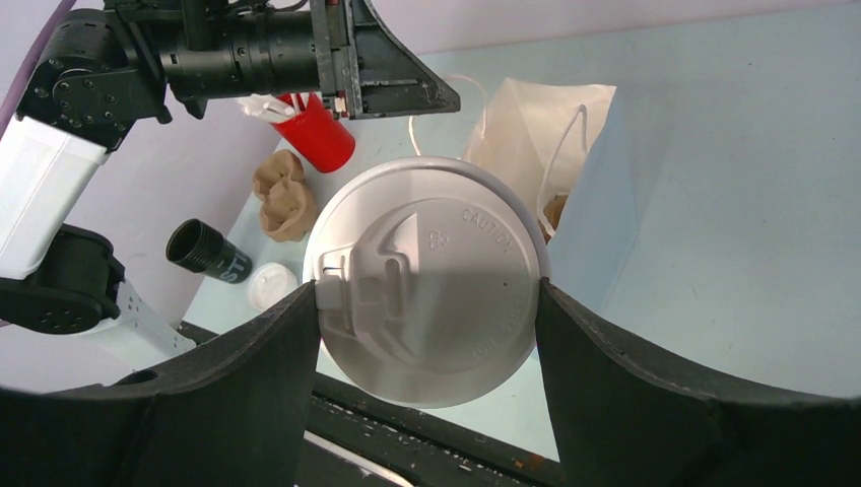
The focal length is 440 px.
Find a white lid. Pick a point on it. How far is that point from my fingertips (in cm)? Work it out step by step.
Where the fingertips would meet: at (429, 293), depth ≈ 14.9 cm
White lid: at (425, 258), depth ≈ 14.3 cm
Ahead = object depth - fingertip depth = 14.3 - 14.9 = -0.6 cm
Right of the fingertips ≈ -0.1 cm
Down from the fingertips ≈ -1.2 cm
Straight-line distance = √(ahead² + right² + down²) = √((-0.6)² + (-0.1)² + (-1.2)²) = 1.3 cm
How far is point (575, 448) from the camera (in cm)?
10.8
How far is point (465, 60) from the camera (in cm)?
90.3
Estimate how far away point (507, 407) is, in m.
0.552
